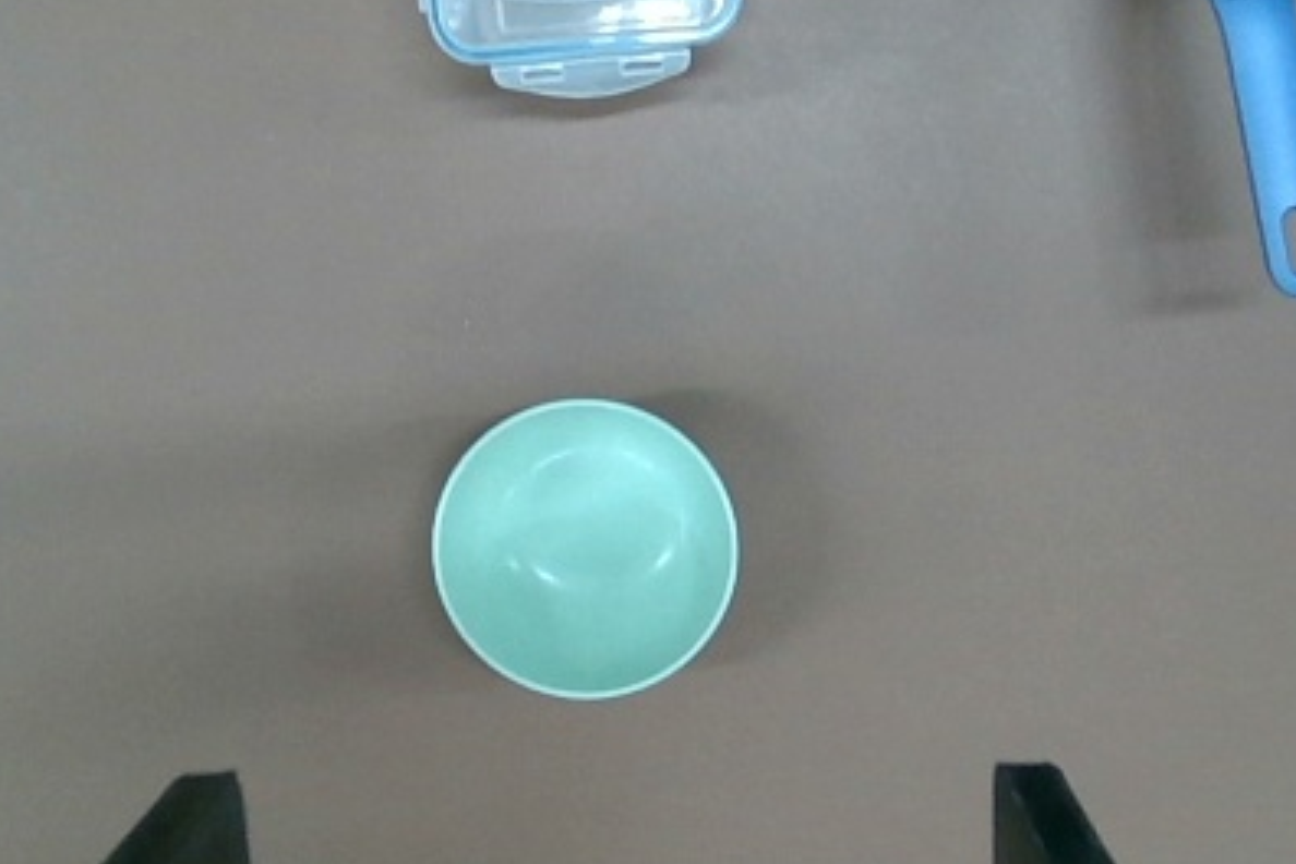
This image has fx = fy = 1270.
What's the green bowl seen at <584, 518>'s width?
Options: 135mm | 189mm
135mm
